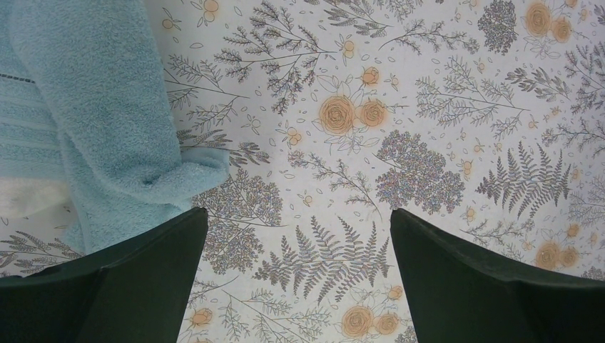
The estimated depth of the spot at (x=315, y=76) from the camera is 31.1cm.
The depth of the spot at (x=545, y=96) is 39.1cm.
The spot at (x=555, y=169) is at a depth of 40.9cm.
